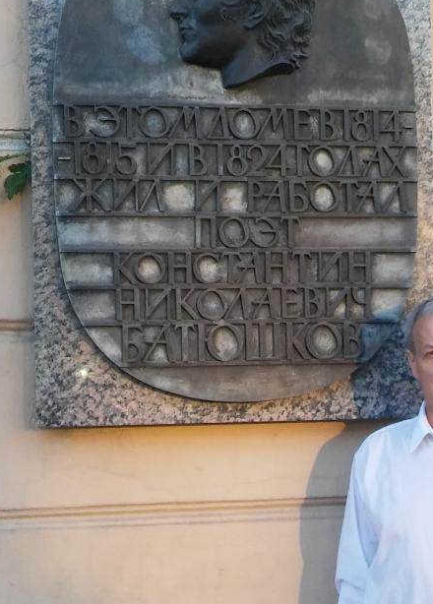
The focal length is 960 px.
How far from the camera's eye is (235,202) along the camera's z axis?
2584mm

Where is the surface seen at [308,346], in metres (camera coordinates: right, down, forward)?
(0.25, 0.12, 2.55)

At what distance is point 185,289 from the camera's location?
253cm

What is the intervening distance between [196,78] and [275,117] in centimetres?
23

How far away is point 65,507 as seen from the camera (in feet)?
8.45

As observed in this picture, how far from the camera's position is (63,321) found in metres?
2.56

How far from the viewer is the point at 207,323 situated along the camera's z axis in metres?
2.53

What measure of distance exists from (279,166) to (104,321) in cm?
62

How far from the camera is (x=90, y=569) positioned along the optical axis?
8.41 feet

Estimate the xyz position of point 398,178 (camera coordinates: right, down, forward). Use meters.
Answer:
(0.50, -0.34, 2.64)

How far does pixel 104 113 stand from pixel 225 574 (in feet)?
4.19

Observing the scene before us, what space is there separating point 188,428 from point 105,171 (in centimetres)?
72

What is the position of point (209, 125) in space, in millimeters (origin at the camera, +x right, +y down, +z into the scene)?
(-19, -468, 2593)

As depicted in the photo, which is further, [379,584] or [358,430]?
[358,430]

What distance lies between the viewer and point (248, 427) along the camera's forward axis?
8.63ft

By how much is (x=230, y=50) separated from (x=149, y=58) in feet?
0.71

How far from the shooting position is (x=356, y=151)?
2622mm

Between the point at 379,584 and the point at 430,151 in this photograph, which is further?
the point at 430,151

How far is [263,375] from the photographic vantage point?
255 cm

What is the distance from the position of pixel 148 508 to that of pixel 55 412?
0.37m
